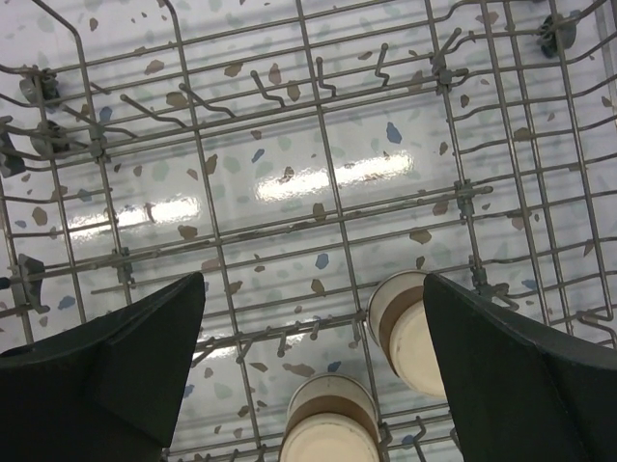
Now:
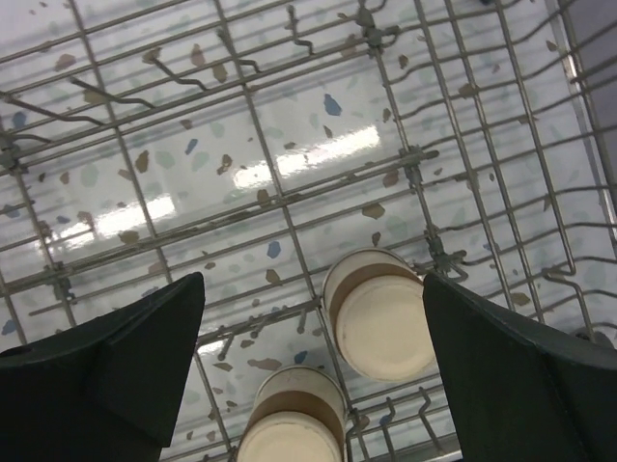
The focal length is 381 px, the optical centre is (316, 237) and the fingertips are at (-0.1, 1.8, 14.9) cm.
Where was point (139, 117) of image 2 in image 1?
[218, 124]
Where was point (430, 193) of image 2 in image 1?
[477, 226]
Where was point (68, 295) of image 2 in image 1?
[129, 279]
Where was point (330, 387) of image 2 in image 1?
[365, 396]
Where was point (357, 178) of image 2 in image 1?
[409, 204]
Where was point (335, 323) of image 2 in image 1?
[389, 336]
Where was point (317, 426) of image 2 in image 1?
[358, 429]
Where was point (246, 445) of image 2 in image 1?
[291, 442]
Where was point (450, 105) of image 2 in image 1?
[512, 145]
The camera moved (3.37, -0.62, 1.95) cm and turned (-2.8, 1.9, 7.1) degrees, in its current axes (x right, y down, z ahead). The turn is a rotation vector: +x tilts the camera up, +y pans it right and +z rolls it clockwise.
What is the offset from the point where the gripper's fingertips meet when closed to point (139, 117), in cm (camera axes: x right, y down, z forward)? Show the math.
Same point in image 1: (218, 124)
Lens distortion: small
Without the rotation = (218, 124) rotated by (2.8, -1.9, -7.1) degrees = (188, 116)
Parallax in x = 188 - 139 = 49 px
Pixels from centre = 188 - 316 = -128 px
Depth = (focal length * move right - pixels from centre * move ahead) / parallax = (381 * 3.37 - (-128) * 1.95) / 49 = (1283.97 - (-249.6)) / 49 = 1533.57 / 49 = 31.3 cm
Right of the camera: about -14.7 cm
Down from the camera: about -10.0 cm
Offset = (right, down, depth) - fingertips = (-14.7, -10.0, 31.3) - (-0.1, 1.8, 14.9) = (-14.6, -11.8, 16.4) cm
Would the fingertips close on that exact spot? no
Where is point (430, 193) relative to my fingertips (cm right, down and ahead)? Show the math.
Same point in image 1: (477, 226)
Lens distortion: small
Without the rotation = (477, 226) rotated by (2.8, -1.9, -7.1) degrees = (459, 189)
Parallax in x = 459 - 430 = 29 px
Pixels from centre = 459 - 316 = 143 px
Depth = (focal length * move right - pixels from centre * move ahead) / parallax = (381 * 3.37 - 143 * 1.95) / 29 = (1283.97 - 278.85) / 29 = 1005.12 / 29 = 34.7 cm
Right of the camera = (x - centre x) * depth / focal length = (430 - 316) * 34.7 / 381 = 10.4 cm
Down from the camera = (y - centre y) * depth / focal length = (193 - 237) * 34.7 / 381 = -4.0 cm
Offset = (right, down, depth) - fingertips = (10.4, -4.0, 34.7) - (-0.1, 1.8, 14.9) = (10.5, -5.8, 19.8) cm
Would the fingertips close on that exact spot? no
